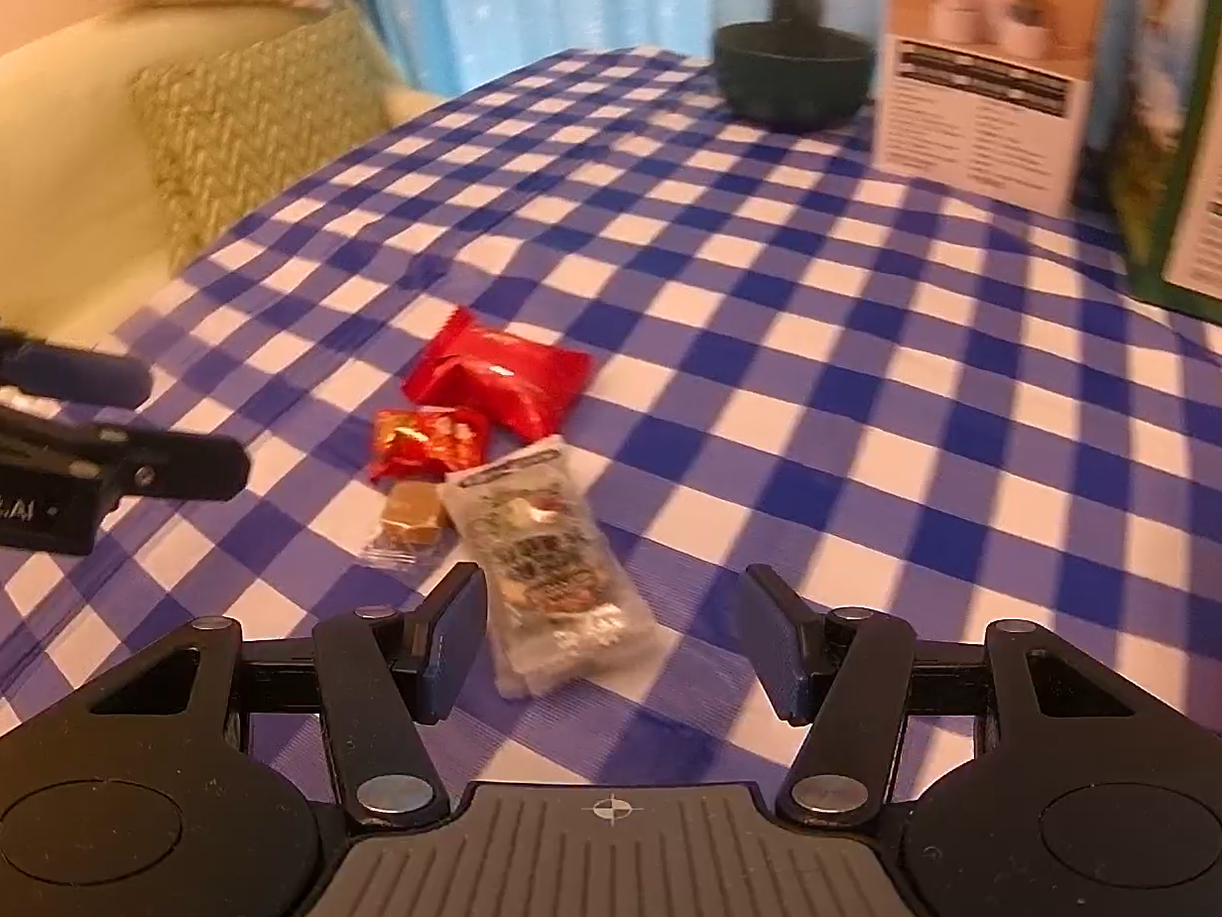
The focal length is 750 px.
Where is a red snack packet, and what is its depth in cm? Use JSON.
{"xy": [522, 384], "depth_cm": 27.9}
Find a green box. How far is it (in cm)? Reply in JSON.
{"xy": [1221, 214], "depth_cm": 27.6}
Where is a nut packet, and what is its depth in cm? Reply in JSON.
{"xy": [565, 613], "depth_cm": 20.6}
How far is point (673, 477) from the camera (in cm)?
26.8
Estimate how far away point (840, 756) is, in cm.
6.2
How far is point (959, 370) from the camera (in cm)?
29.7
